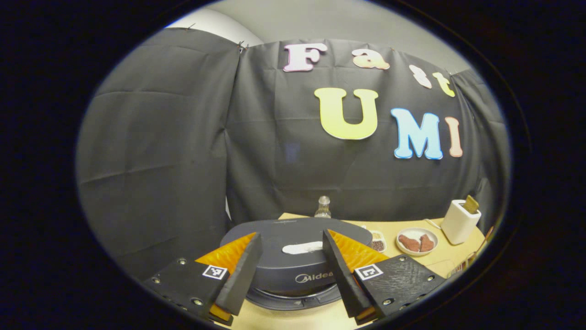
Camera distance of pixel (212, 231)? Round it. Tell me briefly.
From the viewpoint of this photo, pixel (212, 231) is 69 cm away.
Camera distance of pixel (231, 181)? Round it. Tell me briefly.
From the viewpoint of this photo, pixel (231, 181) is 82 cm away.
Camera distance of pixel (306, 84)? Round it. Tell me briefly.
From the viewpoint of this photo, pixel (306, 84) is 71 cm away.
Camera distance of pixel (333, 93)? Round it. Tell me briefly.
From the viewpoint of this photo, pixel (333, 93) is 68 cm away.
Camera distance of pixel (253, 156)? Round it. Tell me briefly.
From the viewpoint of this photo, pixel (253, 156) is 79 cm away.
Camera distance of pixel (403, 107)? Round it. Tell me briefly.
From the viewpoint of this photo, pixel (403, 107) is 59 cm away.
